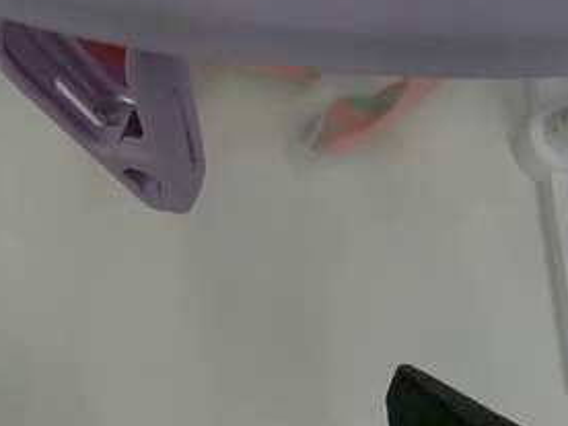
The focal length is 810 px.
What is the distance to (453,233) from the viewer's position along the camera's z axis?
0.60m

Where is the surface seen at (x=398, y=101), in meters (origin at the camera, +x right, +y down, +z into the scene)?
(0.074, -0.074, 0.567)

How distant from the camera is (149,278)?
1.854 ft

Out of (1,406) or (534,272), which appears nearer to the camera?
(1,406)

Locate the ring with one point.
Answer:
(178, 1)

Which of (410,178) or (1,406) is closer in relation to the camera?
(1,406)

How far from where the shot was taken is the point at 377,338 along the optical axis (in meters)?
0.56

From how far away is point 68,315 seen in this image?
548mm

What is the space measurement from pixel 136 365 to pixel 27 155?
0.18 metres

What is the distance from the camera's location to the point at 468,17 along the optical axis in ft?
0.36

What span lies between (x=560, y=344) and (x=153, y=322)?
0.28 meters

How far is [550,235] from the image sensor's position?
60.3cm

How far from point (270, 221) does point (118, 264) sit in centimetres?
11.5

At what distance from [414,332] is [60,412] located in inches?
9.76

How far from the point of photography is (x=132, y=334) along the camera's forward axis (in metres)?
0.55

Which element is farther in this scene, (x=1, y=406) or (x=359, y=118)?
(x=359, y=118)

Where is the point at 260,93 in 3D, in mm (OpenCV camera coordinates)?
(-20, -91, 635)

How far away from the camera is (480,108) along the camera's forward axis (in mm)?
647
